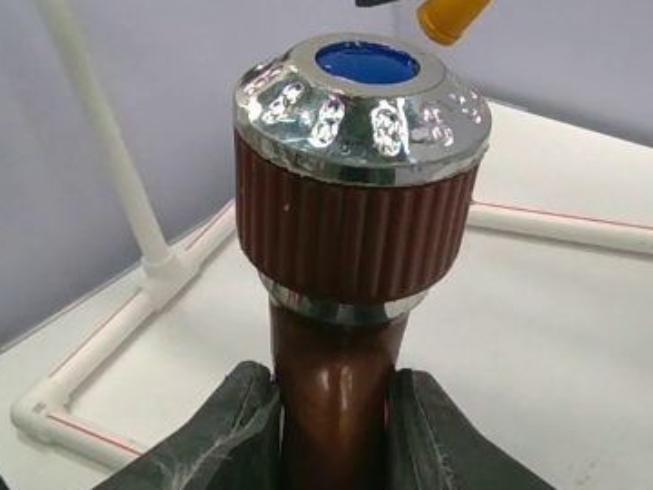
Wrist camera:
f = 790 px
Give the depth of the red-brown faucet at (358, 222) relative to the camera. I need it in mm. Roughly 102 millimeters.
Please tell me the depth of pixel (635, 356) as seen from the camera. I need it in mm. Roughly 614 millimeters.
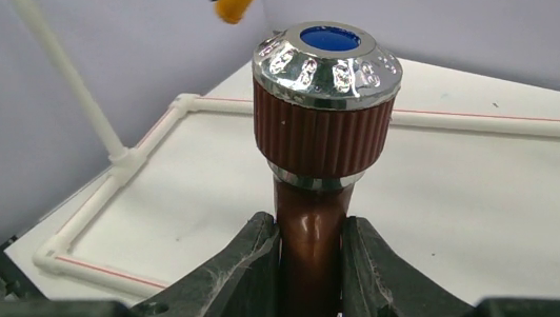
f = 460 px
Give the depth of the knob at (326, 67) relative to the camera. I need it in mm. Roughly 99 millimeters.
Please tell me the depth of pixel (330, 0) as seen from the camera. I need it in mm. Roughly 907 millimeters.
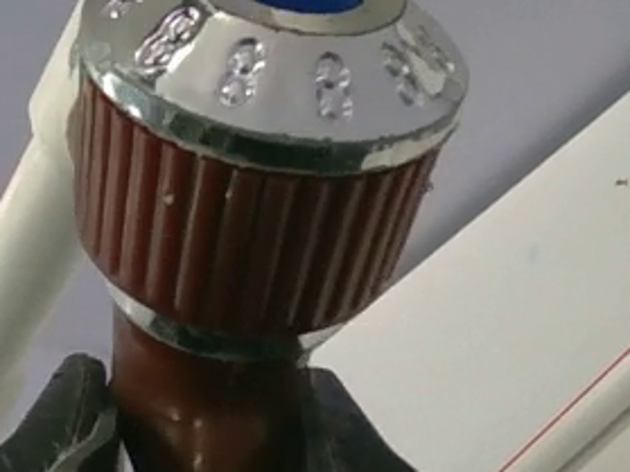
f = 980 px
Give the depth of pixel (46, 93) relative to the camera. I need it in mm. Roughly 206 millimeters.
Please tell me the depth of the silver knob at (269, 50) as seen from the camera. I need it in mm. Roughly 96 millimeters.
